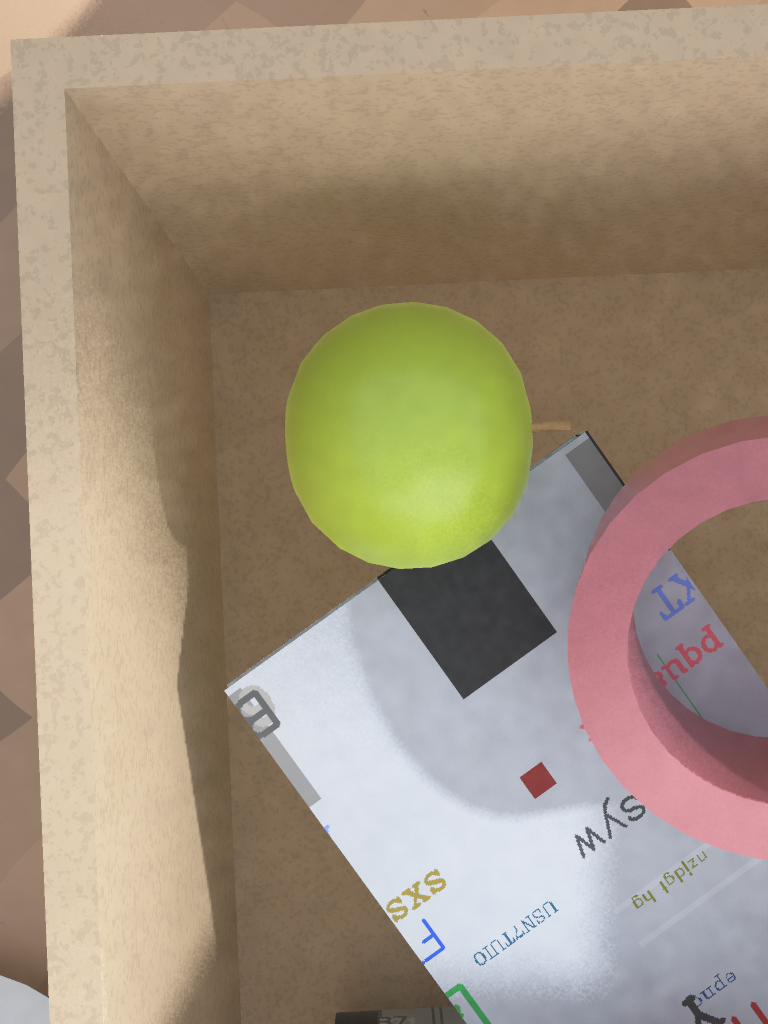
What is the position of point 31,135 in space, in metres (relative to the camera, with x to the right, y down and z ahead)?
(-0.074, -0.079, 0.262)

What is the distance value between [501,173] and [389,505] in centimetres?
10.0

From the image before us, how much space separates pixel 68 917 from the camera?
258 mm

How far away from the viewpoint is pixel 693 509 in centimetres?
29.7

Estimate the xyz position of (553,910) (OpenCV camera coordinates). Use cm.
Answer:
(4.9, 11.4, 36.0)

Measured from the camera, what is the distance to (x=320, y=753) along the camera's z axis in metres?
0.355

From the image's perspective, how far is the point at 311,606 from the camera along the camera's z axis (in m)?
0.476

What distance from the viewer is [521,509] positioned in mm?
356

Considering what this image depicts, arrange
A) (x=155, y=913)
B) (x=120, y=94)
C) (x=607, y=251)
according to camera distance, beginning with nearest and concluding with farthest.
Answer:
(x=120, y=94) → (x=155, y=913) → (x=607, y=251)

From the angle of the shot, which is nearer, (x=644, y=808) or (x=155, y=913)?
(x=155, y=913)

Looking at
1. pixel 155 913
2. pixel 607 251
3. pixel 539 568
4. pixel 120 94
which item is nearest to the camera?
pixel 120 94

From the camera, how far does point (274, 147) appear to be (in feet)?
1.006

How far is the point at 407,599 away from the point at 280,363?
0.155 meters

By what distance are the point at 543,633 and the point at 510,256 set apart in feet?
0.486

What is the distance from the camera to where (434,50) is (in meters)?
0.262

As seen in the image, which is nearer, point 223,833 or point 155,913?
point 155,913

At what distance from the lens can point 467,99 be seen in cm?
28.0

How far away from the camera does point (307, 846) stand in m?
0.474

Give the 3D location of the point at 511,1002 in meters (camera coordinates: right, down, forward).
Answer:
(0.037, 0.141, 0.360)

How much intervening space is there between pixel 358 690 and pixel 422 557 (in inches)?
2.13

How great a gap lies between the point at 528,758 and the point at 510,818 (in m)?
0.018

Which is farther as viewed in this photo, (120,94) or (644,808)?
(644,808)

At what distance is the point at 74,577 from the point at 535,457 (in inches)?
9.92
